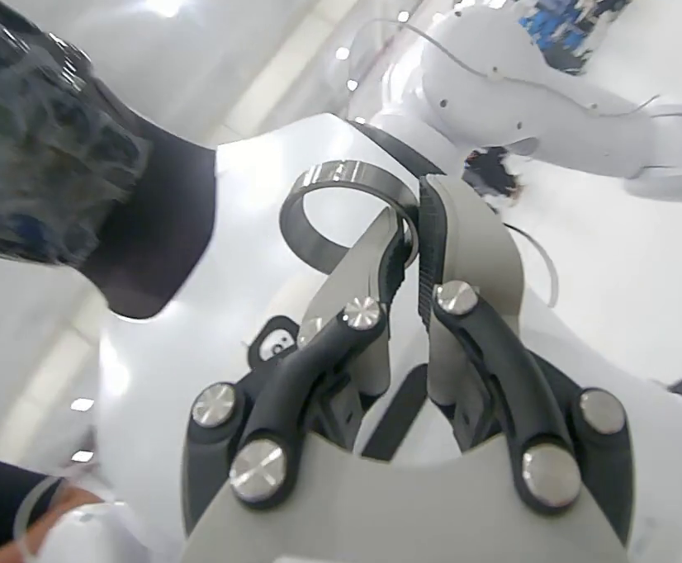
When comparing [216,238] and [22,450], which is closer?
[216,238]

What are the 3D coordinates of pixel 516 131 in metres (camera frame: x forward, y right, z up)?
(0.282, 0.154, 0.129)

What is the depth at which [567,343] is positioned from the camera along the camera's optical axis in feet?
0.895

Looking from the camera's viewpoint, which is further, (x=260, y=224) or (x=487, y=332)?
(x=260, y=224)

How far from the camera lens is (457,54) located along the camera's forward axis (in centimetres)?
25.4

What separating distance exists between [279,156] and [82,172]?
12.1 centimetres

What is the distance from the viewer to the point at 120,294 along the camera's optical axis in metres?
0.307

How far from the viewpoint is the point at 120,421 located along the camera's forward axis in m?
0.303

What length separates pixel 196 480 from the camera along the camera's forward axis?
76mm

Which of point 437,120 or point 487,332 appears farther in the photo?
point 437,120

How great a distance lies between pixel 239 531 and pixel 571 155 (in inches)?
14.78

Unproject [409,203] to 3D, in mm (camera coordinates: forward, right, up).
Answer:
(115, 23, 25)

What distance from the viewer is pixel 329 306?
9.6cm

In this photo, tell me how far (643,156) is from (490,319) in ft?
1.228

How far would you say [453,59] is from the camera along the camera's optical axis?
0.255 meters

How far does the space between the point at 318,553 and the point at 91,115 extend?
0.294 m

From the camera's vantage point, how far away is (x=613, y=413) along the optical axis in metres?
0.065

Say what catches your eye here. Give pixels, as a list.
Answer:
- dark metal ring (342, 178)
